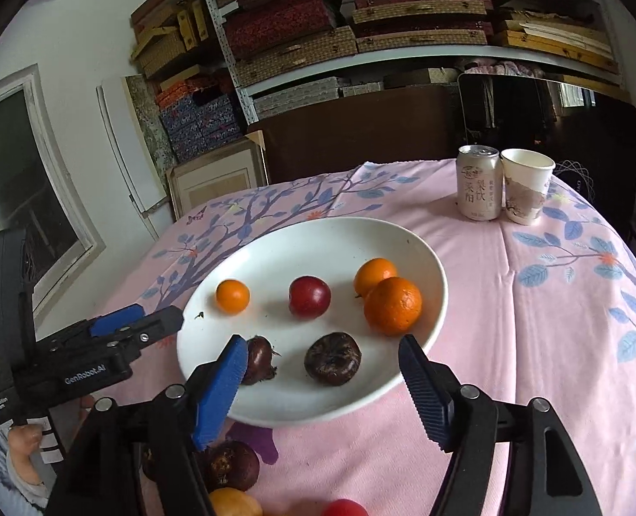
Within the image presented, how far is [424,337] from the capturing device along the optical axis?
16.5 cm

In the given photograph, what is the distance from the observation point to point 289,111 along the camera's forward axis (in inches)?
41.28

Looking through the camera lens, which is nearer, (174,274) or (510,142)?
(174,274)

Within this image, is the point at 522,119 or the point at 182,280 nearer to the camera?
the point at 182,280

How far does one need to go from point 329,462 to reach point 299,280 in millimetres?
151

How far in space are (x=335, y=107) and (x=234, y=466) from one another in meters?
1.152

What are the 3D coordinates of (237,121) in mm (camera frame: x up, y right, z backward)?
(701, -415, -1198)

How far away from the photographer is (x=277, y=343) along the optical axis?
0.230m

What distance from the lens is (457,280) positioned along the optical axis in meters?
0.237

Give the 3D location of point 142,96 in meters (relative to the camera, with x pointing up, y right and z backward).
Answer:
(0.959, -1.032, -1.099)

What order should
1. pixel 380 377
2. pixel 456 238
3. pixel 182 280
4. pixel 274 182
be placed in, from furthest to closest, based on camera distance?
pixel 274 182 → pixel 182 280 → pixel 456 238 → pixel 380 377

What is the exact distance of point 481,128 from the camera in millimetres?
758

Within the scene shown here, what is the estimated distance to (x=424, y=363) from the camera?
0.088 metres

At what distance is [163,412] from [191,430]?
0.033 feet

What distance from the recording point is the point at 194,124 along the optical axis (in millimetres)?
1250

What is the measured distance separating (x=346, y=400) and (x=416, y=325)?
0.252 ft

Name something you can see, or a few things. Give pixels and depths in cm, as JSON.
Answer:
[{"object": "drink can", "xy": [478, 183], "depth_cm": 27.4}, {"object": "paper cup", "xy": [526, 185], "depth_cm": 23.3}, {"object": "dark chestnut", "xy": [229, 464], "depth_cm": 13.2}, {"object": "red plum", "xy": [310, 296], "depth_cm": 22.6}, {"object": "white plate", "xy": [322, 244], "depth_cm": 32.9}]

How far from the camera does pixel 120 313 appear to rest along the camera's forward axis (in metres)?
0.196
